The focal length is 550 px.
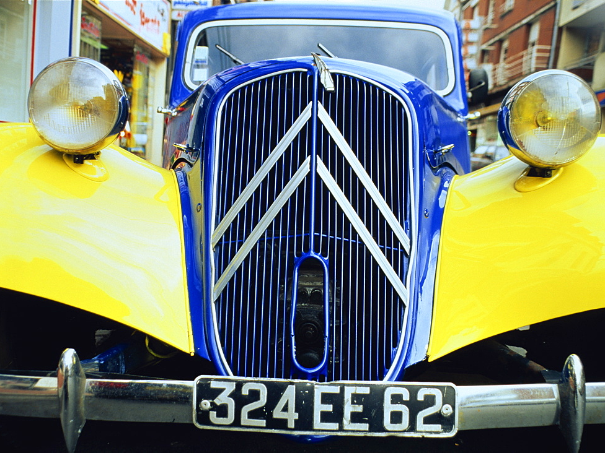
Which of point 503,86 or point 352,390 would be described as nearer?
point 352,390

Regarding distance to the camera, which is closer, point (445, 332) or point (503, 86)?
point (445, 332)

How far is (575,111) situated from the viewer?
1660 millimetres

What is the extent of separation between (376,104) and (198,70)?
180 centimetres

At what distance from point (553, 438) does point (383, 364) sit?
870mm

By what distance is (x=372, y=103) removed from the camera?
190 cm

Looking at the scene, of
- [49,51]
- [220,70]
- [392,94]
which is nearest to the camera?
[392,94]

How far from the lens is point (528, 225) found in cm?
172

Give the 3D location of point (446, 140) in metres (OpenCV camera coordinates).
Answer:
(0.64, -0.38, 2.47)

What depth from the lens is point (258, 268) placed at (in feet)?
5.63

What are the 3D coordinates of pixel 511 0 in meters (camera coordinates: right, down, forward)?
(8.67, -9.42, 22.98)

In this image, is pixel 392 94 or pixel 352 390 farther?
pixel 392 94

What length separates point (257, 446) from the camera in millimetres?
2082

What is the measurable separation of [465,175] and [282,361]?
1050 mm

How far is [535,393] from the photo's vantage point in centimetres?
141

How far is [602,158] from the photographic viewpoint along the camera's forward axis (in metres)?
1.83

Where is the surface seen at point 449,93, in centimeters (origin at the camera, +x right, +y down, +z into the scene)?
(86, -78, 323)

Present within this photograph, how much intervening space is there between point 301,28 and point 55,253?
7.19 feet

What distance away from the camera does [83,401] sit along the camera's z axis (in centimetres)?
139

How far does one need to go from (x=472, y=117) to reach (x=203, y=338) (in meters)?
2.30

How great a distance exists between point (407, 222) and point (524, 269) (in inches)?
15.3

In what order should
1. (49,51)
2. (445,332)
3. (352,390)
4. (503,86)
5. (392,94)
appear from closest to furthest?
(352,390) < (445,332) < (392,94) < (49,51) < (503,86)

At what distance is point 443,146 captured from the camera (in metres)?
2.31
